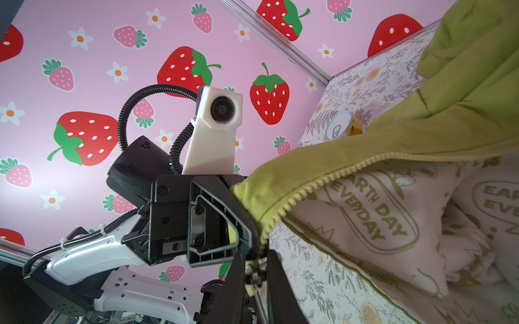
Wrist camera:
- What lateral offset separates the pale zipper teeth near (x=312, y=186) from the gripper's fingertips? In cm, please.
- 3 cm to the right.
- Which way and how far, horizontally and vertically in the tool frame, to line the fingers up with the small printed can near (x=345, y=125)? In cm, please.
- 20 cm to the right, 3 cm down.
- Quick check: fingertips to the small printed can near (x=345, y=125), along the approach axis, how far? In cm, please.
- 32 cm.
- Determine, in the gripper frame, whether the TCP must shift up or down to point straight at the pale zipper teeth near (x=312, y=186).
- Up.
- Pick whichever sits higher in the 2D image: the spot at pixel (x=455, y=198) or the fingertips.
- The spot at pixel (x=455, y=198).
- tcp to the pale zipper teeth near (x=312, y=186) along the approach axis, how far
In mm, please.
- 16 mm.
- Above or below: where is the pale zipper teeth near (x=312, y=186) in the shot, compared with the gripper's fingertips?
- Above.
